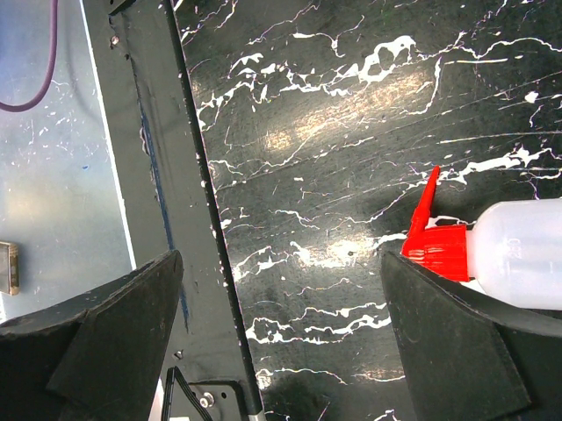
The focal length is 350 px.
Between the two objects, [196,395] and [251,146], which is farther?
[196,395]

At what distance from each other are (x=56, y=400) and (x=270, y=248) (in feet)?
0.78

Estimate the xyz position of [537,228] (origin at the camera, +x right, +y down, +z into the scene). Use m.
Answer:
(0.128, 0.007, 0.172)

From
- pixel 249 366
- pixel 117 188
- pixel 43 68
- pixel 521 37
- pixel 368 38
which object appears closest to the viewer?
pixel 521 37

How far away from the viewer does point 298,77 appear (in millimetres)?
283

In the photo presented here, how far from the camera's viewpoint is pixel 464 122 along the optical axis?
22.7cm

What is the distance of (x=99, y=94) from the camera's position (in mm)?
403

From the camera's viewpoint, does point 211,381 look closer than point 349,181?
No

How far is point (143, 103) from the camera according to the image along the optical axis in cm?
36.9

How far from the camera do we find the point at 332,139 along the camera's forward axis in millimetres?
272

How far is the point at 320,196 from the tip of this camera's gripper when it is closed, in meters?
0.14

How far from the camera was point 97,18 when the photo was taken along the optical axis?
1.306 ft

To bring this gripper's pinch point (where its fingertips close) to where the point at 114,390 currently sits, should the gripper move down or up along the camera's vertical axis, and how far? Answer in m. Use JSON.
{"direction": "down", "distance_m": 0.027}

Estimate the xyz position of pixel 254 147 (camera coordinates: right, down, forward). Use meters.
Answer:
(-0.027, -0.059, 0.307)

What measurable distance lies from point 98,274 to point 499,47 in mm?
455

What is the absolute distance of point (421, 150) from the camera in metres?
0.24

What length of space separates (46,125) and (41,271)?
0.672ft

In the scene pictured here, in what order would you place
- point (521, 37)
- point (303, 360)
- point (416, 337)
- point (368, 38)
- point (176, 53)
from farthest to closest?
point (176, 53), point (303, 360), point (368, 38), point (521, 37), point (416, 337)

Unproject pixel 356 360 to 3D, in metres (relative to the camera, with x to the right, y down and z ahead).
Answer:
(0.056, 0.115, 0.270)

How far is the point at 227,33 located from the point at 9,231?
0.47 meters

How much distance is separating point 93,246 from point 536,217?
443 millimetres

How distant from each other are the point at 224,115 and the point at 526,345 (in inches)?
11.90

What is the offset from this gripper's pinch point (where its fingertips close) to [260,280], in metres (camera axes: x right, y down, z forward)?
(-0.020, 0.040, 0.161)

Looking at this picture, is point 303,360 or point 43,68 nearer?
point 303,360

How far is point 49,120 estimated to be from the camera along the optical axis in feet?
1.50

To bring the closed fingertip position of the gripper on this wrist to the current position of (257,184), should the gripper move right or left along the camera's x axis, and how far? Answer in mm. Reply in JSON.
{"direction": "left", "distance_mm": 22}

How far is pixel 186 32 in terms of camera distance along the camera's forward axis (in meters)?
0.34
